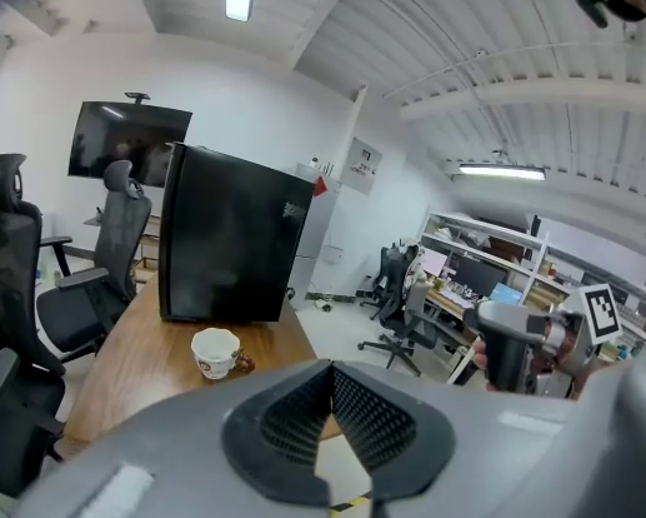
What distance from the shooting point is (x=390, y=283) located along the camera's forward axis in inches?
95.27

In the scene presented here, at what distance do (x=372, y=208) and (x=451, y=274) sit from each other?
4.641 feet

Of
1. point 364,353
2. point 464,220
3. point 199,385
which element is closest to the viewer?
point 199,385

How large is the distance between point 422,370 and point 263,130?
307.0 centimetres

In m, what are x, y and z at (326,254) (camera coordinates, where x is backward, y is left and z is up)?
(-2.396, -0.048, 0.057)

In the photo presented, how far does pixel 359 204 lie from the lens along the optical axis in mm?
2378

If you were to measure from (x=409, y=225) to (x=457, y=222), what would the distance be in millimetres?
968

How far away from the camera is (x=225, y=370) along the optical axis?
1.159ft

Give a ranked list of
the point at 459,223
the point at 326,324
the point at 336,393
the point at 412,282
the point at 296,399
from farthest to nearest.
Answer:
1. the point at 459,223
2. the point at 326,324
3. the point at 412,282
4. the point at 336,393
5. the point at 296,399

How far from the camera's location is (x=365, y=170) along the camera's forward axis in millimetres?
2253

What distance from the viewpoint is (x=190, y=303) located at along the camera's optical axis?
470 millimetres

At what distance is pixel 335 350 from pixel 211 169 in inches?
66.87

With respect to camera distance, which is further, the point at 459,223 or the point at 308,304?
the point at 459,223

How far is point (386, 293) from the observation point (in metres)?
2.413

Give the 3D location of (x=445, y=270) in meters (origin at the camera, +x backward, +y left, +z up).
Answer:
(-2.363, -1.719, -0.152)

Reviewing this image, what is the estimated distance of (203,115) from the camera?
58.65 inches

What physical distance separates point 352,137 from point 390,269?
1737 mm

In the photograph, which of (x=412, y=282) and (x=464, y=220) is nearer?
(x=412, y=282)

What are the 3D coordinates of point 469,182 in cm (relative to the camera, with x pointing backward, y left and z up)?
(-297.8, -280.8, 153.2)

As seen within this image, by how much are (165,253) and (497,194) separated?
4.150m

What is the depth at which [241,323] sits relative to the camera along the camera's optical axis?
58.0 cm

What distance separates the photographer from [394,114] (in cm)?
215.7

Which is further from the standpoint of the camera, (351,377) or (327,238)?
(327,238)
